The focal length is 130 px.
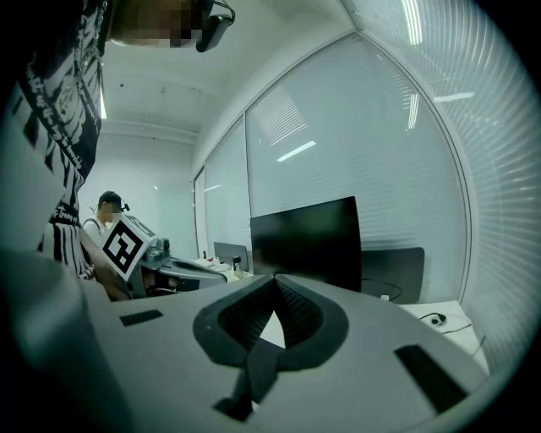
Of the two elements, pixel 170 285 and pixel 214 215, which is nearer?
pixel 170 285

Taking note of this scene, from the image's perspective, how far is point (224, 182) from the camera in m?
1.449

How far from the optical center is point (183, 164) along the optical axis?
8.888 feet

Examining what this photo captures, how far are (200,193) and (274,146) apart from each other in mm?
2049

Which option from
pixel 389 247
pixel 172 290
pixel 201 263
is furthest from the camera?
pixel 201 263

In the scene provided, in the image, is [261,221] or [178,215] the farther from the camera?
[178,215]

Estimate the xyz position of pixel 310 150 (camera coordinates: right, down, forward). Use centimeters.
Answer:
(21.7, -35.5, 66.9)

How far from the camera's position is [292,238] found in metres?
0.552

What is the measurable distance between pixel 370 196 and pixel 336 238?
0.265 m

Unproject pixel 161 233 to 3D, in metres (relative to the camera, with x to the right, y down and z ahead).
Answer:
(-2.338, 0.437, 2.186)

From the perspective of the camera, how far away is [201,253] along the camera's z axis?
236.9 cm

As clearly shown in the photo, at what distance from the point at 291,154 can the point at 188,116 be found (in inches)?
124.00

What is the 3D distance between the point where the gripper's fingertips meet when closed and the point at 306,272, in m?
0.452

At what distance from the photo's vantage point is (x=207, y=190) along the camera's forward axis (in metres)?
1.906

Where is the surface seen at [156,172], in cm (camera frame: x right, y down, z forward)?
(-265.7, -94.5, 226.2)

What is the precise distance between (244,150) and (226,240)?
0.986 metres

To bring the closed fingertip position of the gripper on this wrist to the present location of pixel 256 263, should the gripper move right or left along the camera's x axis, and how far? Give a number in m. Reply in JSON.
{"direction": "left", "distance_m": 0.091}

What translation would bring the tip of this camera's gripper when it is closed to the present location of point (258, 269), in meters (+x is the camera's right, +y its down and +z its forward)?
(-0.080, 0.289, 0.629)

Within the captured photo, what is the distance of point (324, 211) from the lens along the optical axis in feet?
1.459

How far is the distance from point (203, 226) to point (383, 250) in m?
2.488

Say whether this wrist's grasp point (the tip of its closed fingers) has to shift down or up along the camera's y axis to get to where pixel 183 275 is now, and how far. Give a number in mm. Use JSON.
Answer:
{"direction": "down", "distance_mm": 36}

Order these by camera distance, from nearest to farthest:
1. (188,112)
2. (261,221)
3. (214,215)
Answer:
(261,221) → (214,215) → (188,112)

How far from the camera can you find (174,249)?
229.0 cm

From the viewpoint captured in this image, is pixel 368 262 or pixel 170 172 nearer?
pixel 368 262

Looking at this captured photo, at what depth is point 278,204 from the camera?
2.773ft

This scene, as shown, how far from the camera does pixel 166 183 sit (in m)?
2.397

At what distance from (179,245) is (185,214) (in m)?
0.709
